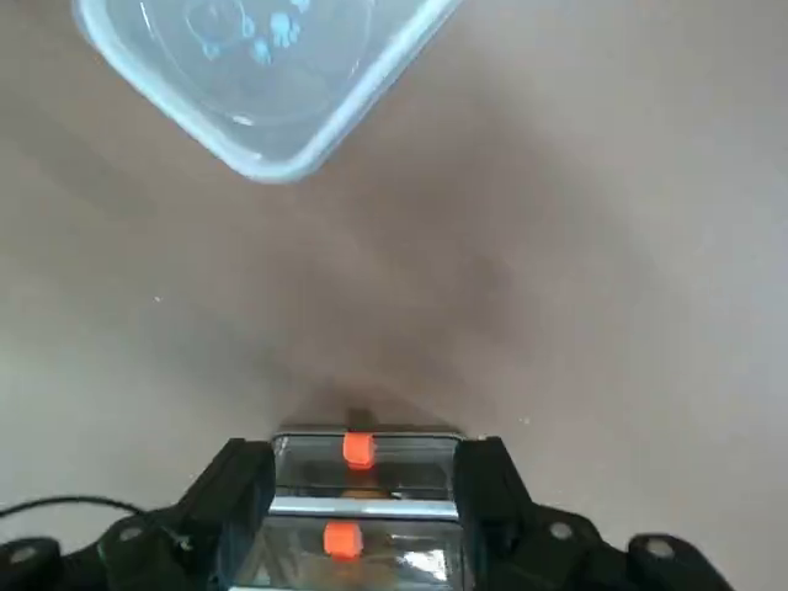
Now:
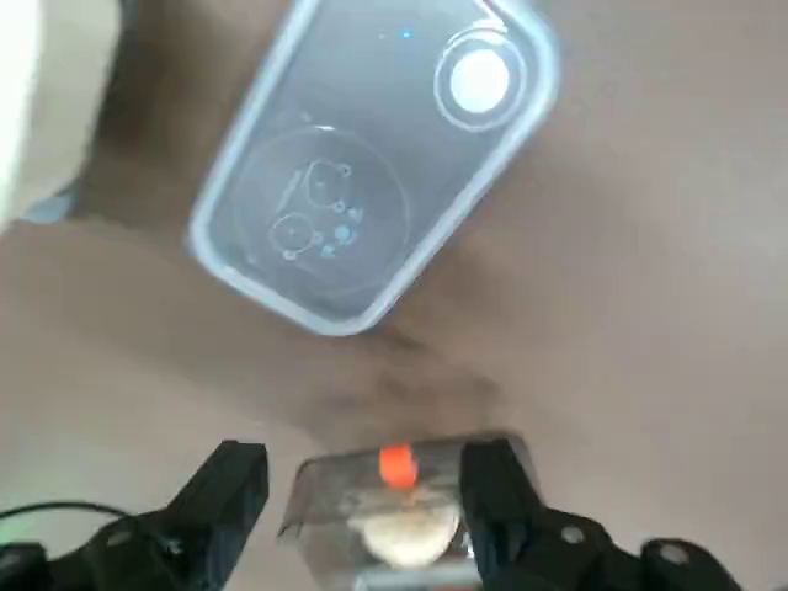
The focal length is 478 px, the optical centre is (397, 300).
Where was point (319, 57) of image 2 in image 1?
out of view
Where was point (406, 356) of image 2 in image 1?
[350, 227]
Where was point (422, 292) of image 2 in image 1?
[378, 134]
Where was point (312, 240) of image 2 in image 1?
[240, 30]
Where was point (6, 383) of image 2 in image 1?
out of view
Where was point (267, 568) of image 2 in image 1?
[165, 497]
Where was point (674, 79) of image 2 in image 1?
out of view
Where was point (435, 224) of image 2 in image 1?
[403, 29]
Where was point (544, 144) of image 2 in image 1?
out of view
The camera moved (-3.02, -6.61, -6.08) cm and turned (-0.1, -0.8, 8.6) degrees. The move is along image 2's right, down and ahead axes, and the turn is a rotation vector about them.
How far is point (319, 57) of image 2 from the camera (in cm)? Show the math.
In image 1: out of view, so can't triangulate
Depth by eye: about 20.6 cm
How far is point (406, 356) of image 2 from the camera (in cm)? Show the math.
In image 1: (350, 227)
Lens distortion: small
With the camera's turn undone = (350, 227) rotated by (0.1, 0.8, -8.6) degrees = (346, 234)
Disparity in y = 234 - 356 = -122 px
Pixels from centre = 234 - 300 = -66 px
Depth = (focal length * move down - pixels from centre * move ahead) / disparity = (478 * (-6.61) - (-66) * (-6.08)) / (-122) = (-3159.58 - 401.28) / (-122) = -3560.86 / (-122) = 29.2 cm
